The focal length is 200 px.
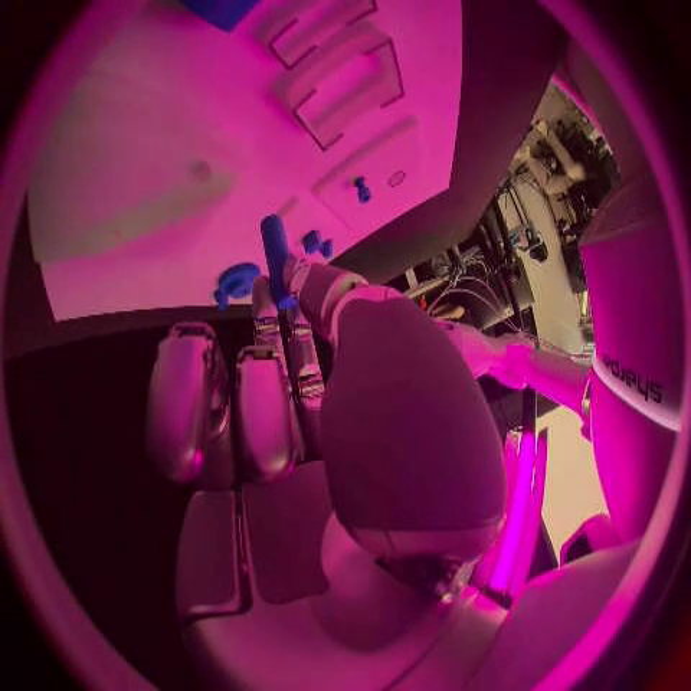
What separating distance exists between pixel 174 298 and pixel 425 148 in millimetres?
343

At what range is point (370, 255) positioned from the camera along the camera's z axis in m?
0.41

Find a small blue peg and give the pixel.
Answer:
[274,246]

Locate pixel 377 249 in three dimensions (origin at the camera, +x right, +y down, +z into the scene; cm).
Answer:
(8.1, -16.5, 39.4)

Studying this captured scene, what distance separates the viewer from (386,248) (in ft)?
1.33

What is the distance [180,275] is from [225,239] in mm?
69

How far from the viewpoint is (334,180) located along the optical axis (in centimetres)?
16.5

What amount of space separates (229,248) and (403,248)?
400 mm

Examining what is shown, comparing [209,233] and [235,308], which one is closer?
[209,233]

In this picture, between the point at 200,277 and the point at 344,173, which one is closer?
the point at 344,173

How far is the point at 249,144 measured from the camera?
99mm

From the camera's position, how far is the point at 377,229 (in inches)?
12.17

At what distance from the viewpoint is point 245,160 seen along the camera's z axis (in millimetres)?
109

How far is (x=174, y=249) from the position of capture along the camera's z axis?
137 mm

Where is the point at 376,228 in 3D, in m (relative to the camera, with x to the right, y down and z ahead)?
(0.061, -0.158, 0.300)

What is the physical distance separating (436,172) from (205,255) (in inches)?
11.88

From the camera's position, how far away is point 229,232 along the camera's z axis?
0.17 meters

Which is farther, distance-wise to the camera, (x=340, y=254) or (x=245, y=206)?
(x=340, y=254)
